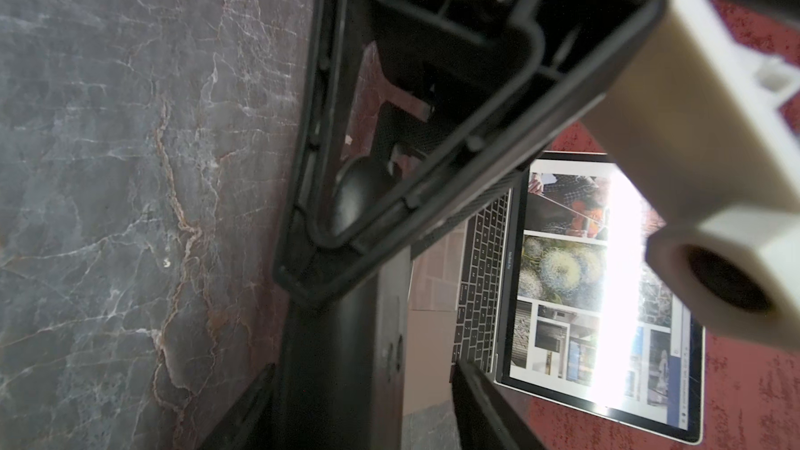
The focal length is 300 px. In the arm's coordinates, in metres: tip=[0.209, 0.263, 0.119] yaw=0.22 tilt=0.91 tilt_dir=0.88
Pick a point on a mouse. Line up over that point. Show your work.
Mouse: pixel (332, 364)
Going straight down, the gripper lands at: (234, 310)
Offset right in the image ≈ -0.025 m (measured parallel to the ground, though from here the point appears right of the landing spot)
Offset up in the image ≈ 0.016 m (measured parallel to the ground, though from here the point appears below the landing spot)
Image right, in the arm's axes = (cos(yaw), sin(yaw)) = (cos(0.22), sin(0.22)) = (0.976, 0.218)
Image up, in the arm's axes = (-sin(yaw), cos(yaw)) = (-0.218, 0.976)
Move = offset right × image right + offset up × image up = -0.025 × (0.976, 0.218) + 0.016 × (-0.218, 0.976) = (-0.028, 0.010) m
Goal = tip + move = (0.209, 0.263) + (-0.028, 0.010) = (0.181, 0.273) m
Distance to move = √((-0.028)² + 0.010²) = 0.030 m
Lined up before moving (within 0.02 m)? 0.030 ≥ 0.02, so no
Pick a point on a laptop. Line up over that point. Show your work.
Laptop: pixel (592, 294)
Going straight down, the gripper lands at: (234, 310)
Offset right in the image ≈ 0.403 m
Offset up in the image ≈ -0.036 m (measured parallel to the ground, though from here the point appears above the landing spot)
Image right, in the arm's axes = (cos(yaw), sin(yaw)) = (cos(0.22), sin(0.22)) = (0.976, 0.218)
Image up, in the arm's axes = (-sin(yaw), cos(yaw)) = (-0.218, 0.976)
Move = offset right × image right + offset up × image up = 0.403 × (0.976, 0.218) + (-0.036) × (-0.218, 0.976) = (0.401, 0.053) m
Goal = tip + move = (0.209, 0.263) + (0.401, 0.053) = (0.610, 0.316) m
Distance to move = √(0.401² + 0.053²) = 0.404 m
Lined up before moving (within 0.02 m)? 0.404 ≥ 0.02, so no
